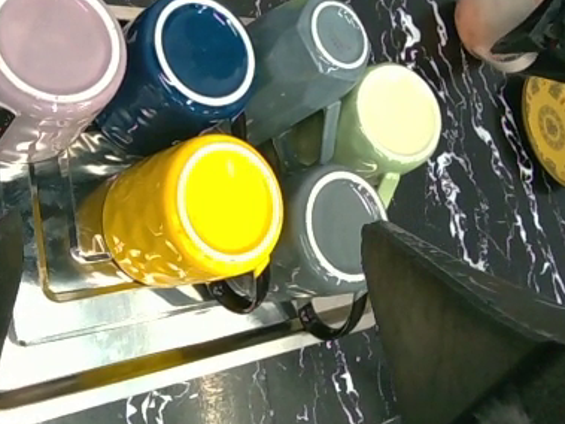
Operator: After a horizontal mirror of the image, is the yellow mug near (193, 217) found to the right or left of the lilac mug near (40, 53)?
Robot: Left.
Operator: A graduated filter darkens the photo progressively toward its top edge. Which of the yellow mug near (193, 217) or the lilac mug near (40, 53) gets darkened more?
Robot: The lilac mug.
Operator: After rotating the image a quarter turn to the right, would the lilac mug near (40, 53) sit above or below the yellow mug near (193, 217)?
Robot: Above.
